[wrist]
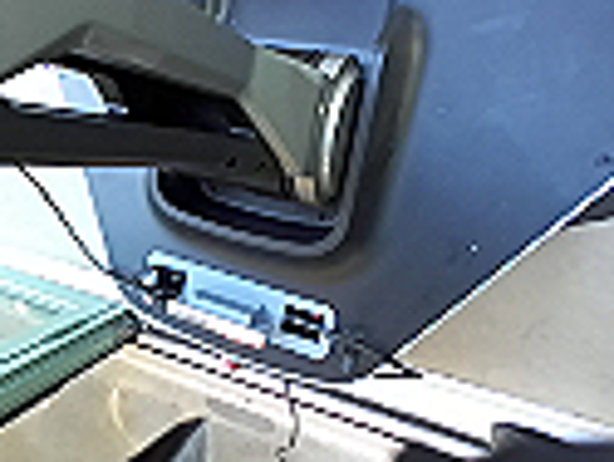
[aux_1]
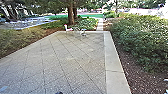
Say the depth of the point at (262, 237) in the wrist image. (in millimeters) approximately 432mm
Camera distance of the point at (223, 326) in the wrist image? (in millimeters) approximately 455mm
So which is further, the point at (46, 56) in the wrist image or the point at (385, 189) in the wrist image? the point at (385, 189) in the wrist image
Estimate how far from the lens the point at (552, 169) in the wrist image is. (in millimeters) approximately 365mm
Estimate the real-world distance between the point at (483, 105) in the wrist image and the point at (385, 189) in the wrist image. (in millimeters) approximately 105mm
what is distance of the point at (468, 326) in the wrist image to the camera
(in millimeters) approximately 690mm
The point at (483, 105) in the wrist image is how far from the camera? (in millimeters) approximately 374mm
